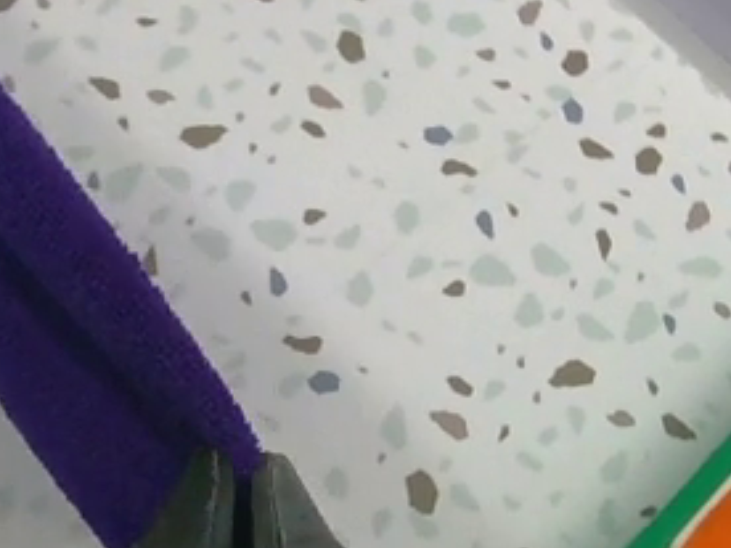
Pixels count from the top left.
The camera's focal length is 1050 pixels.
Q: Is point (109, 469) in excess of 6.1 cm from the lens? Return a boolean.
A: true
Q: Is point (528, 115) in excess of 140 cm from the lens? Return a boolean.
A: false
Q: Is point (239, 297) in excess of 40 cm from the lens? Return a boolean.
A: true
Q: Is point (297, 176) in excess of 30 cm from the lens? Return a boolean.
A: true
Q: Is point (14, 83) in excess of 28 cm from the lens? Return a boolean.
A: true
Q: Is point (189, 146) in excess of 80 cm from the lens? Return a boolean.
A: false
